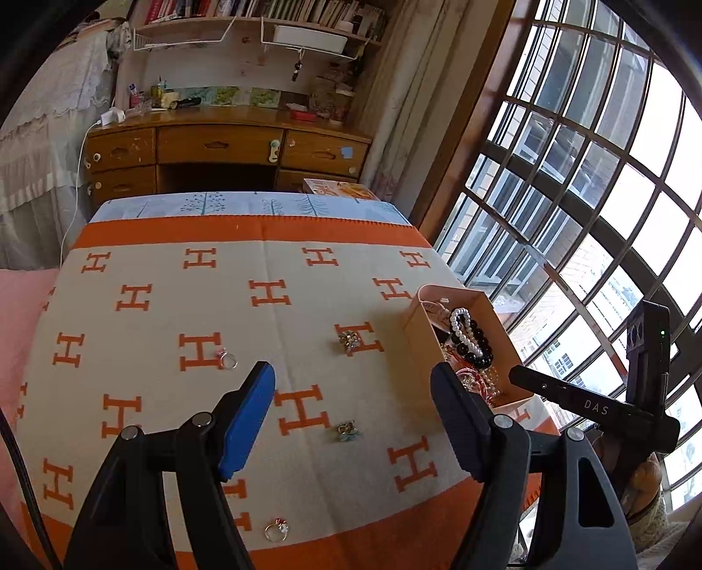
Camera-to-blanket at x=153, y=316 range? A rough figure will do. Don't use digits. two hundred forty-one millimetres
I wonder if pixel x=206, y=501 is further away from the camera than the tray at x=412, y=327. no
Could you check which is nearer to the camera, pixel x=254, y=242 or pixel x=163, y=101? pixel x=254, y=242
